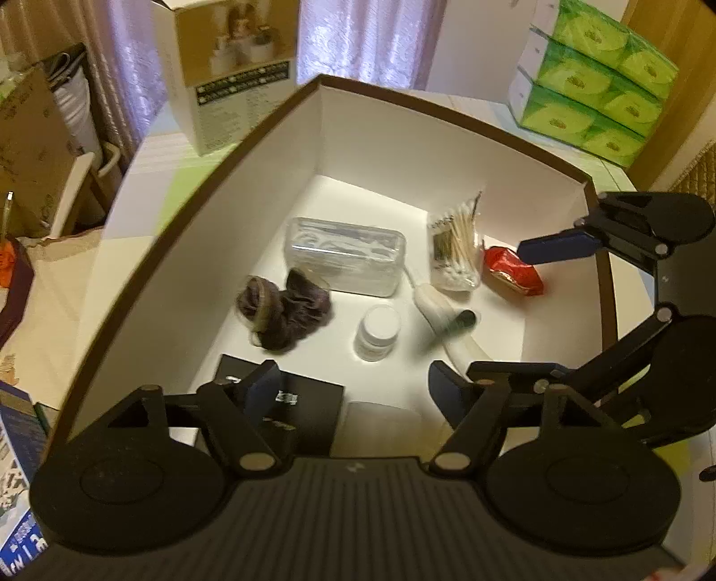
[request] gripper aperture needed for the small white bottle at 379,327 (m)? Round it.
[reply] ~0.03 m
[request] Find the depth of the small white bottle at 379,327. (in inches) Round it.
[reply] ~8 in
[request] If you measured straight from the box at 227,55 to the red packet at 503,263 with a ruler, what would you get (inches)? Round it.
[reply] ~13 in
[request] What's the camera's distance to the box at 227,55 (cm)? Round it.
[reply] ~25 cm
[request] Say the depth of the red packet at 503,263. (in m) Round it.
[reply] ~0.26 m
